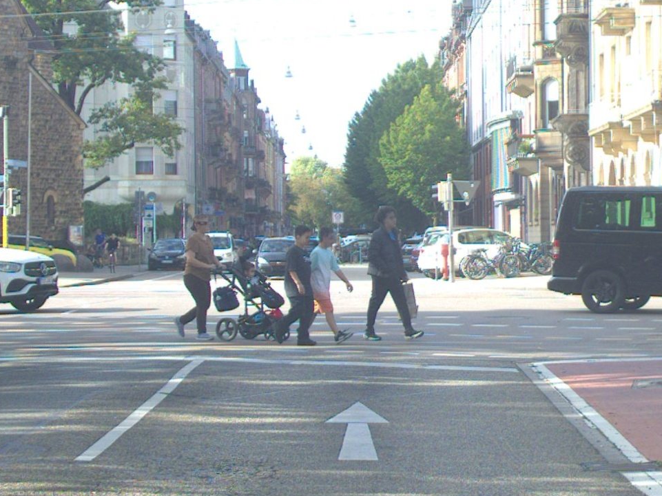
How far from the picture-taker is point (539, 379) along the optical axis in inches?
881

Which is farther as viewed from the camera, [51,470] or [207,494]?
[51,470]

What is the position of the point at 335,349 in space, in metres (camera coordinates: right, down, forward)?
(0.06, 1.13, 26.55)

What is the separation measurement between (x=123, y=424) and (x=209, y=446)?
1.67 meters

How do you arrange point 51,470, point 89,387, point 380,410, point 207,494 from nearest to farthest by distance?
point 207,494 → point 51,470 → point 380,410 → point 89,387

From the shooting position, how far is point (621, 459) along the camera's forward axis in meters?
15.2

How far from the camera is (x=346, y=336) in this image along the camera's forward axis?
29.0 m

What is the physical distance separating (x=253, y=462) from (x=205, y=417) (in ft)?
10.8

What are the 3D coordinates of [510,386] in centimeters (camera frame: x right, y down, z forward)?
(163, 125, 2148)

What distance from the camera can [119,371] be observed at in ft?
74.9

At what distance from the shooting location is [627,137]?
7458cm

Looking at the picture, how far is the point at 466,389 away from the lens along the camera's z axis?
21.0 meters

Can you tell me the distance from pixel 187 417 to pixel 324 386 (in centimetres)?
331

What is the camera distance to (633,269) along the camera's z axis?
35813 mm

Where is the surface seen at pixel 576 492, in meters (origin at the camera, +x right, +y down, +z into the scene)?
(1.37, 1.36, 13.16)

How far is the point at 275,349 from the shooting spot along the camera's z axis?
2637 cm

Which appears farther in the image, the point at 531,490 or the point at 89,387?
the point at 89,387

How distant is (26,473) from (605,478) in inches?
135

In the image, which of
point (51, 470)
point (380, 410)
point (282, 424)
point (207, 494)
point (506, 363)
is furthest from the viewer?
point (506, 363)

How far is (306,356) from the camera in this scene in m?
25.1

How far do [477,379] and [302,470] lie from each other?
8.16 meters

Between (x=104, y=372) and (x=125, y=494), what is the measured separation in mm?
9994

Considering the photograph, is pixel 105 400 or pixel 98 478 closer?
pixel 98 478
